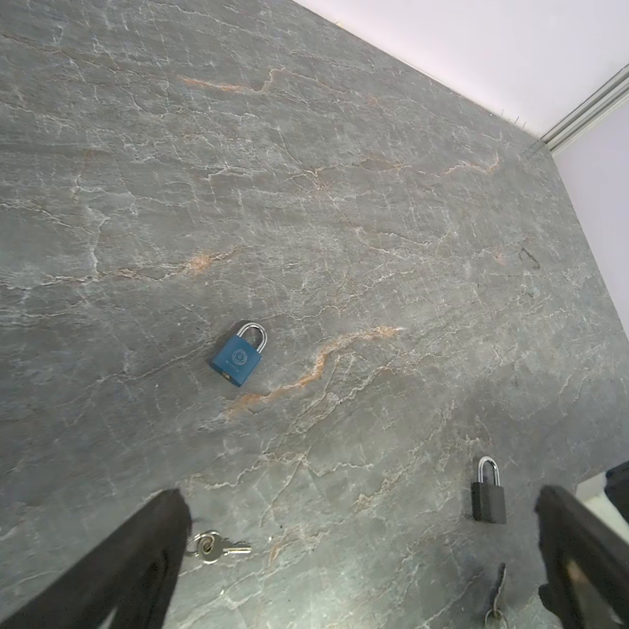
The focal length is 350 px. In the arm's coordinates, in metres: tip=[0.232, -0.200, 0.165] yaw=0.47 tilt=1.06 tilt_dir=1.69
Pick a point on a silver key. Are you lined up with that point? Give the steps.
Silver key: at (213, 546)
Going straight down, the gripper lands at: (213, 514)
Error right in the image ≈ 0.003 m
Error up in the image ≈ -0.015 m
Image right, in the arm's axes = (cos(yaw), sin(yaw)) = (cos(0.47), sin(0.47)) = (0.892, 0.453)
Image up, in the arm's axes = (-sin(yaw), cos(yaw)) = (-0.453, 0.892)
Move = error right * image right + error up * image up = 0.003 * (0.892, 0.453) + (-0.015) * (-0.453, 0.892) = (0.009, -0.012) m
Target = tip + move = (0.232, -0.200) + (0.009, -0.012) = (0.241, -0.212) m
Distance to move = sqrt(0.009^2 + (-0.012)^2) = 0.015 m
Lined up (within 0.02 m)? 0.015 < 0.02, so yes
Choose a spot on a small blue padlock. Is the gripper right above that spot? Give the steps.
Small blue padlock: at (238, 359)
Going straight down, the gripper lands at: (213, 514)
Error right in the image ≈ -0.001 m
Error up in the image ≈ 0.086 m
Image right, in the arm's axes = (cos(yaw), sin(yaw)) = (cos(0.47), sin(0.47)) = (0.892, 0.453)
Image up, in the arm's axes = (-sin(yaw), cos(yaw)) = (-0.453, 0.892)
Move = error right * image right + error up * image up = -0.001 * (0.892, 0.453) + 0.086 * (-0.453, 0.892) = (-0.040, 0.076) m
Target = tip + move = (0.232, -0.200) + (-0.040, 0.076) = (0.192, -0.124) m
Distance to move = sqrt((-0.040)^2 + 0.076^2) = 0.086 m
Lined up (within 0.02 m)? 0.086 >= 0.02, so no
